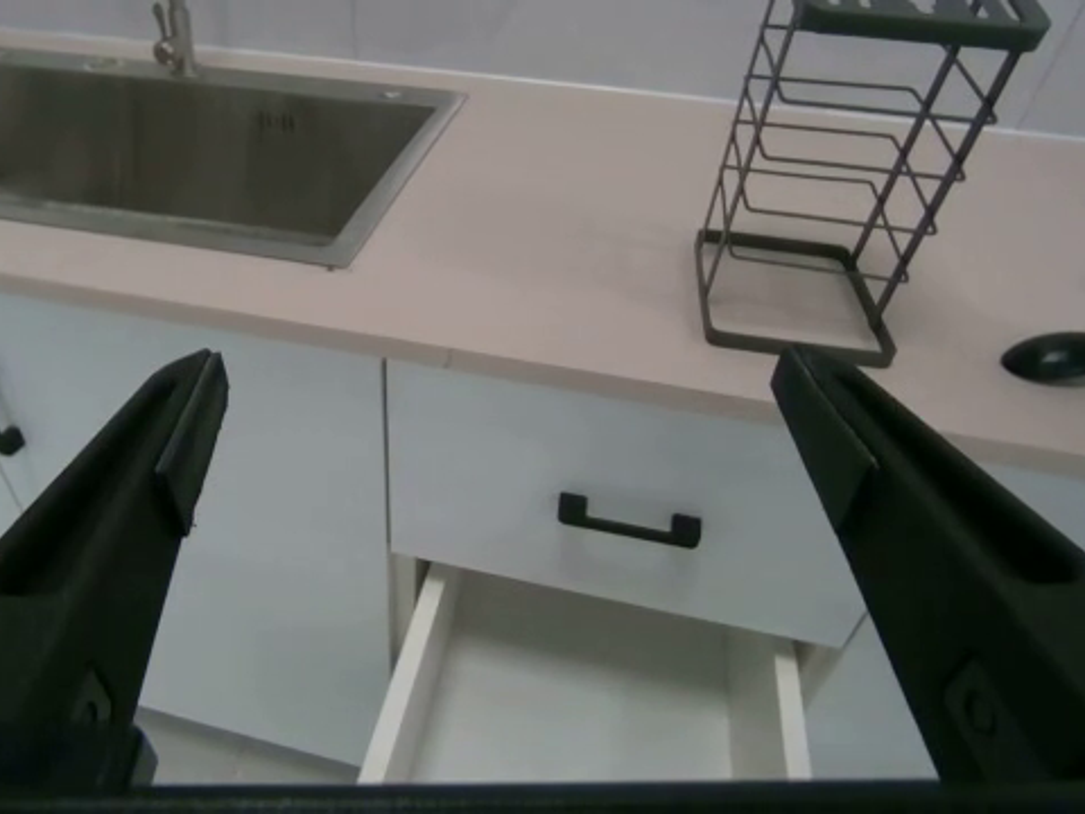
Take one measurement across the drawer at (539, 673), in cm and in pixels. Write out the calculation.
Physical size: about 33.0 cm
Endpoints: (394, 673), (796, 673)
Size in the image = 796 - 394 = 402 px
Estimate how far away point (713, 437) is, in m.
0.486
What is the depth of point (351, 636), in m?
0.725
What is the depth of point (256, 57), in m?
0.950
